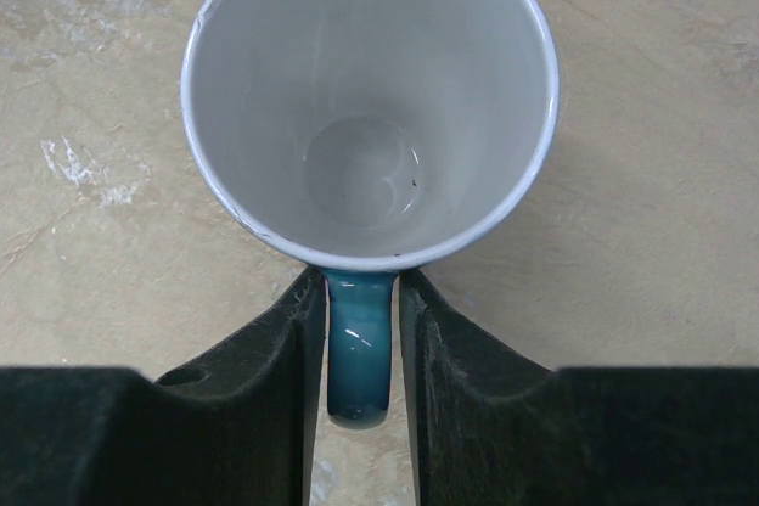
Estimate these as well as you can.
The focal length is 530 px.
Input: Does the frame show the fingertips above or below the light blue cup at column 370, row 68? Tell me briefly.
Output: In the frame, the fingertips are below the light blue cup at column 370, row 68.
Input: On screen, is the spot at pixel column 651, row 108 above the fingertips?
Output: Yes.
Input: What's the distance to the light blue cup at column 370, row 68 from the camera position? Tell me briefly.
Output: About 17.5 cm from the camera.
